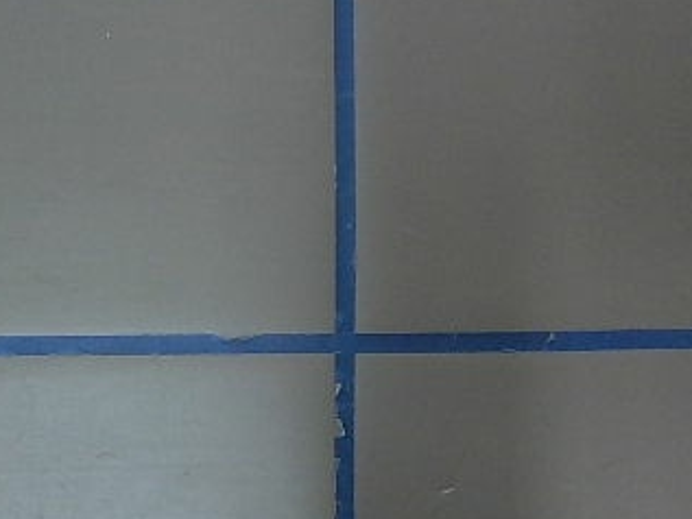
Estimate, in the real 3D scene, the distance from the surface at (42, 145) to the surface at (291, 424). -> 18.3 centimetres
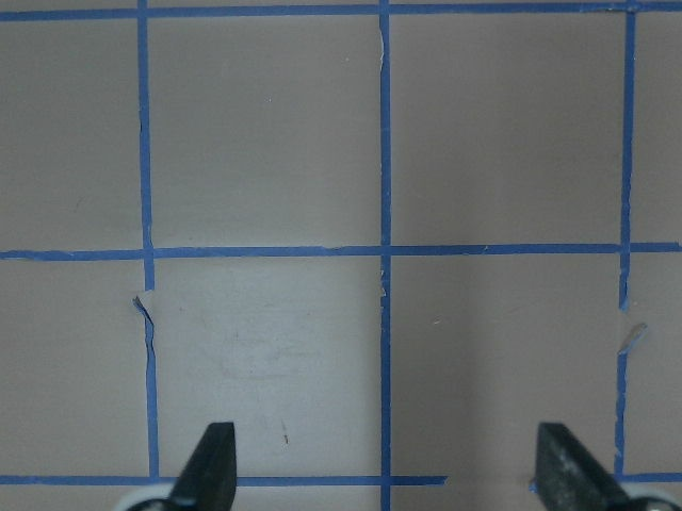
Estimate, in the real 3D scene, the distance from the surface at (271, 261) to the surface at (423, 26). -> 27.7 centimetres
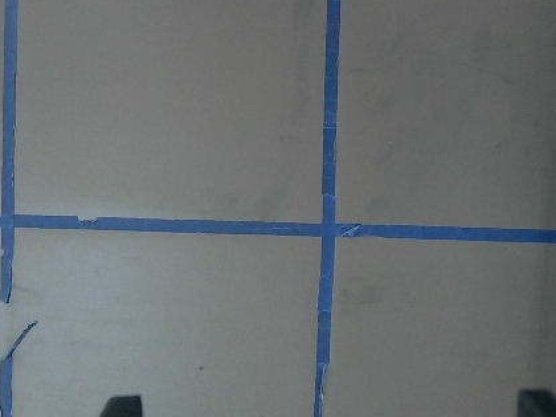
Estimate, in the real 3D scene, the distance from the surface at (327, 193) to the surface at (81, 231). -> 19.0 centimetres
